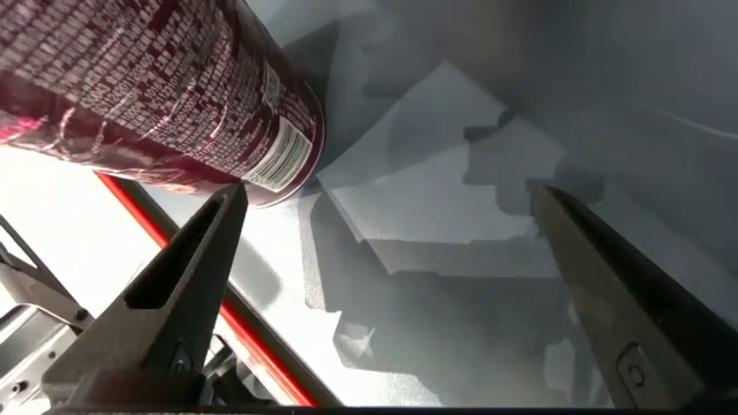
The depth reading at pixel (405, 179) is 16.9 centimetres.
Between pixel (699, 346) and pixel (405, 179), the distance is 11.6 centimetres.
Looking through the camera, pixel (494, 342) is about 15.2 centimetres away.
